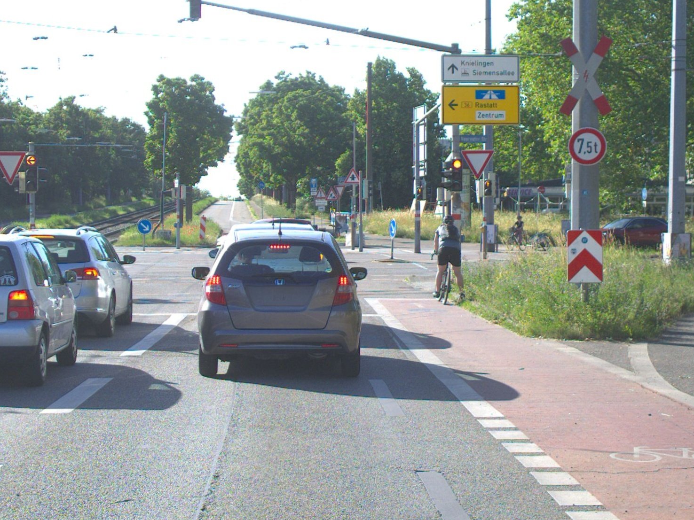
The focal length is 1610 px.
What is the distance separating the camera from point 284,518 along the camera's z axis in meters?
8.50

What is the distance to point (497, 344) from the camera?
21.5m

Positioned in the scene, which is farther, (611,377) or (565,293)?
(565,293)

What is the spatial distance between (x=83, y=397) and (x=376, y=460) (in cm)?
439

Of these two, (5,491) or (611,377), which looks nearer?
(5,491)

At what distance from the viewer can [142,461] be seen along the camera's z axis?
34.7 feet

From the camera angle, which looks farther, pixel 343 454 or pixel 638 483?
pixel 343 454

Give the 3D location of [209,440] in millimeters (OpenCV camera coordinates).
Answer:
(-993, 1300, 11647)

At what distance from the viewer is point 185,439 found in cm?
1173

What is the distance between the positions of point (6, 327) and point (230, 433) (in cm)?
377

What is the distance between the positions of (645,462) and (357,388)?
514 cm

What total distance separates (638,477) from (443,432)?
246 centimetres

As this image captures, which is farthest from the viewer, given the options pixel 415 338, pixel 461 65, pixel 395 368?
pixel 461 65

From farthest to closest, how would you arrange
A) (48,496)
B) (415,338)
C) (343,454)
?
(415,338) > (343,454) > (48,496)

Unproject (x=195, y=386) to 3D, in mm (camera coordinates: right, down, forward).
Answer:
(-1460, 1221, 15557)

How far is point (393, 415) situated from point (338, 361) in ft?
10.5

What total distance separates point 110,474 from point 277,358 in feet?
21.4

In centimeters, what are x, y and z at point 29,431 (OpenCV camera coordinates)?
(-237, 127, 1196)

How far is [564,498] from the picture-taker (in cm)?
934

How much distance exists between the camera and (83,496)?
9.10 metres

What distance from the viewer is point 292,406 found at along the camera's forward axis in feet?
45.3

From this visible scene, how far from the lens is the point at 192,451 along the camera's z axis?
36.1 ft

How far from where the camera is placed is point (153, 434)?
12.0 metres
